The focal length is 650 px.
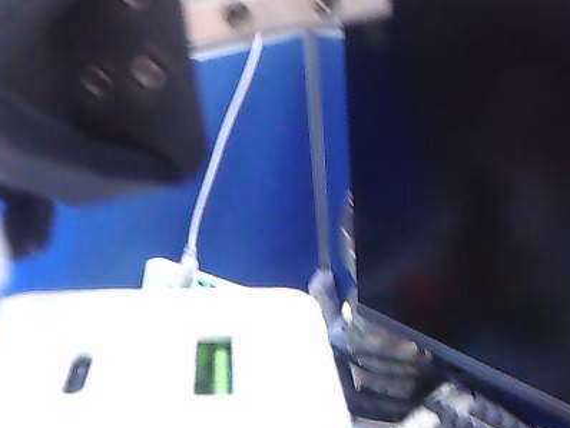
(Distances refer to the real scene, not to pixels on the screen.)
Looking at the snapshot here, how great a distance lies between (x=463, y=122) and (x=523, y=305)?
162 millimetres

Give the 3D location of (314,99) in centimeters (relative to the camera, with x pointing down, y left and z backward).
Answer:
(-15.8, -4.0, -90.0)

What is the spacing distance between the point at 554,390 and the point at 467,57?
28.8cm

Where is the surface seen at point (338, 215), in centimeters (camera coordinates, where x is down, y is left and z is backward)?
(0.2, -7.9, -97.3)

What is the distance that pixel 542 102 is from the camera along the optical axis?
19.26 inches

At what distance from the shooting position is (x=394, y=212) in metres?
0.636

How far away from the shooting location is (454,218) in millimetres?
585

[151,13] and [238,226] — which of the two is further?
[238,226]

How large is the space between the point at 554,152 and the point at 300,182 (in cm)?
48.5

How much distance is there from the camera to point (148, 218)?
79.0 cm

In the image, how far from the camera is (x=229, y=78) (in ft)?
2.641

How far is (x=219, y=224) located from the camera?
2.870 feet

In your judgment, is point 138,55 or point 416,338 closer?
point 138,55

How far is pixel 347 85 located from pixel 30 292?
1.360ft

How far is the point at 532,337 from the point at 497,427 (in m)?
0.213

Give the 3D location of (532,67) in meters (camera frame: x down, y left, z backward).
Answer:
(-0.105, -0.176, -0.484)

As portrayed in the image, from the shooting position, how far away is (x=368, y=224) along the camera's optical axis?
2.193ft

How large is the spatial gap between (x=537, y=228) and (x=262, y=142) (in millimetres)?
430

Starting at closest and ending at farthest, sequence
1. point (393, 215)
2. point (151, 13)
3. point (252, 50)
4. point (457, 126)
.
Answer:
point (151, 13)
point (457, 126)
point (393, 215)
point (252, 50)

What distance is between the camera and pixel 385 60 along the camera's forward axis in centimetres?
57.4

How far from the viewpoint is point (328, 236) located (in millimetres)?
1002

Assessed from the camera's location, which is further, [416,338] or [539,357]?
[416,338]

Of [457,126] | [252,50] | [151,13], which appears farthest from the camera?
[252,50]
